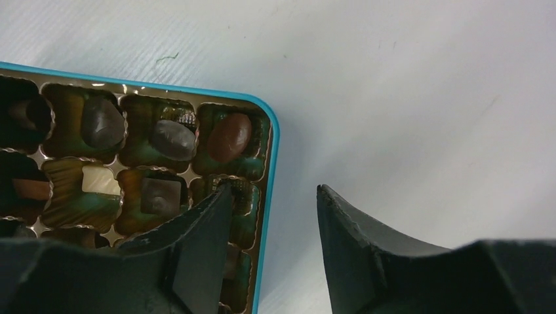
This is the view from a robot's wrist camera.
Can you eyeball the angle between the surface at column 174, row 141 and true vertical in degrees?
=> 84 deg
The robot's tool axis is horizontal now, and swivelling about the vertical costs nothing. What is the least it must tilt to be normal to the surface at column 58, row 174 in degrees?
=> 61 deg
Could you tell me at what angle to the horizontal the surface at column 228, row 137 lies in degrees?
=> 2 deg
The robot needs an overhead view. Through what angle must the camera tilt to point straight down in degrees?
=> 8 deg
